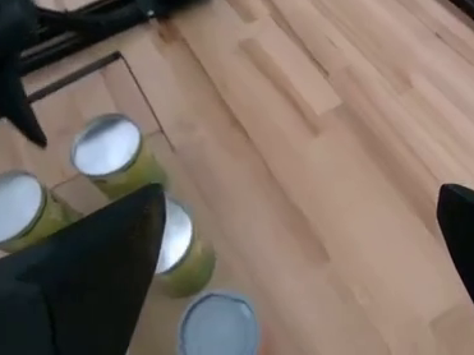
Side to side, the width of the dull metal lid at (x=109, y=139) is about 6.4 cm.
The colourful can at (x=185, y=266) lies at a distance from the dull metal lid at (x=109, y=139) of about 14.3 cm.
